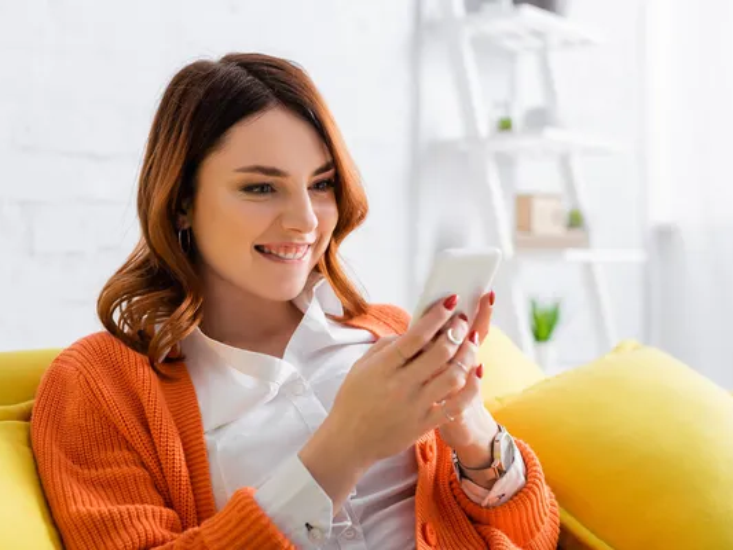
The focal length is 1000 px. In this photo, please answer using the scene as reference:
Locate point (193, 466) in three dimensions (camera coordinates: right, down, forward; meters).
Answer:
(-0.20, 0.23, 1.18)

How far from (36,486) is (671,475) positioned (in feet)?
2.61

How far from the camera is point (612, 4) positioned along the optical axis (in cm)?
370

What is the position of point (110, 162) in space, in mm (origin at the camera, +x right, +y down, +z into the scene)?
(-498, -218, 1949)

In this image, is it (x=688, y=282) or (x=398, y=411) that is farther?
(x=688, y=282)

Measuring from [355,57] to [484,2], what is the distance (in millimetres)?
620

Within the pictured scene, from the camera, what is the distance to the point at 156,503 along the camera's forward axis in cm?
113

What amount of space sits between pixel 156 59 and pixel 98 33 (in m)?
0.16

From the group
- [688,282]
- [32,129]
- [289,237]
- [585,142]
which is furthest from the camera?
[688,282]

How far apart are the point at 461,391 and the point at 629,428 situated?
396 millimetres

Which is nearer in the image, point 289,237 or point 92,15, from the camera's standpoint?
point 289,237

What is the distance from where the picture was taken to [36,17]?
70.4 inches

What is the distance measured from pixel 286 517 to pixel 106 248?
1.06 m

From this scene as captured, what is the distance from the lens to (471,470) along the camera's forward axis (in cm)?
123

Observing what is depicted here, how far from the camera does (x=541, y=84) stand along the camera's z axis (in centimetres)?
339

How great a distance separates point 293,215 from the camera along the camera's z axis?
1259 millimetres

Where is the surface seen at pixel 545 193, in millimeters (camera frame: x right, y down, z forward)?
(563, -258, 3171)

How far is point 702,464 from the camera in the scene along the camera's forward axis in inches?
52.5

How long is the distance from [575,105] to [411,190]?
1.02 metres

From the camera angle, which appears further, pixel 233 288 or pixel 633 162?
pixel 633 162

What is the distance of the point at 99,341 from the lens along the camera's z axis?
1.26 meters

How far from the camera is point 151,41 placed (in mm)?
2043

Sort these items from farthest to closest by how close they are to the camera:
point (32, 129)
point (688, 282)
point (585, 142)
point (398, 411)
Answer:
point (688, 282), point (585, 142), point (32, 129), point (398, 411)
